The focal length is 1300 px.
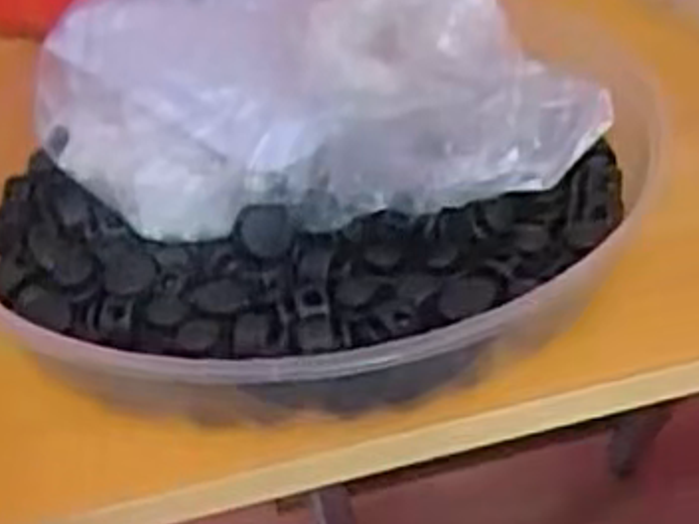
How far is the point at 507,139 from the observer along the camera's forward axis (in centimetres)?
38.4

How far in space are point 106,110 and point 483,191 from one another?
13.3cm

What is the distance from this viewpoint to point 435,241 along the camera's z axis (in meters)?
0.407

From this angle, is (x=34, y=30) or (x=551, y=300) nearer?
(x=551, y=300)

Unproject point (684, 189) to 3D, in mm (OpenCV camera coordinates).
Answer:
(114, -25, 446)

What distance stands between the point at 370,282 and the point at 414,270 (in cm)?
1.5

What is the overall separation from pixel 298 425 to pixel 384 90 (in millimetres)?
97

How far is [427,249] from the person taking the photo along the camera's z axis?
1.332ft

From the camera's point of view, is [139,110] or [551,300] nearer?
[551,300]

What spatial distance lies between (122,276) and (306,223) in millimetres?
62

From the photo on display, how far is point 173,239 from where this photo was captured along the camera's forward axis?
41.2 cm

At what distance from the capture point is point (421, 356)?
34.4 cm

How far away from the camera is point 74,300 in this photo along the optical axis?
0.398 meters

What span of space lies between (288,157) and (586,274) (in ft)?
0.312

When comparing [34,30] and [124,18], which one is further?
[34,30]

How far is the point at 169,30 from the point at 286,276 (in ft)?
0.305

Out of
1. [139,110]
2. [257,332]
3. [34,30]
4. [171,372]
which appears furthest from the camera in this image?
[34,30]

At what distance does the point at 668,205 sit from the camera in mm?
439

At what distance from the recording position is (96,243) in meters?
0.427

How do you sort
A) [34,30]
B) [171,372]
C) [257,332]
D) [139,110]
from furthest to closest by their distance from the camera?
[34,30] > [139,110] > [257,332] > [171,372]

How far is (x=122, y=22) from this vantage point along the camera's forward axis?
1.436 ft

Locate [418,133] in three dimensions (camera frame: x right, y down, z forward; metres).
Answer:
(0.020, -0.038, 0.383)

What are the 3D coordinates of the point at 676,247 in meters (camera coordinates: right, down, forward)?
(0.104, -0.005, 0.416)
